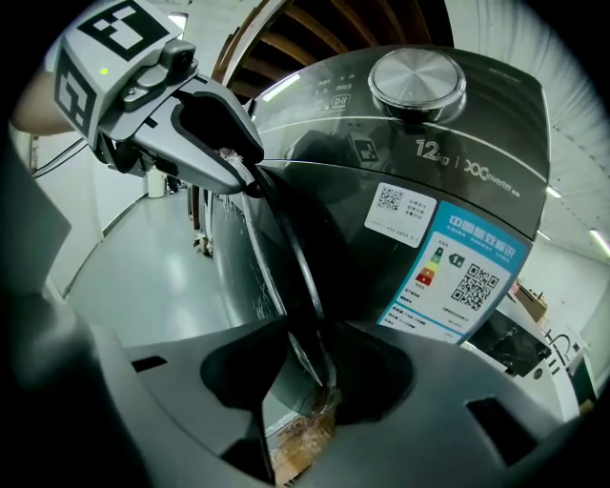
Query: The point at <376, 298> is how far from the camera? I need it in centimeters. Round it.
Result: Roughly 10 cm.
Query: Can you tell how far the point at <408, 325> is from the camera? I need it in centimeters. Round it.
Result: The camera is 9 cm from the point at <408, 325>.
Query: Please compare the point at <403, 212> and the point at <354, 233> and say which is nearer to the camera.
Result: The point at <403, 212> is closer to the camera.
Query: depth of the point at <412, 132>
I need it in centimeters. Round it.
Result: I'd estimate 7 cm.
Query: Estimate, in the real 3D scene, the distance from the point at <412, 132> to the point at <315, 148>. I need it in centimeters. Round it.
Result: Somewhere around 8 cm.
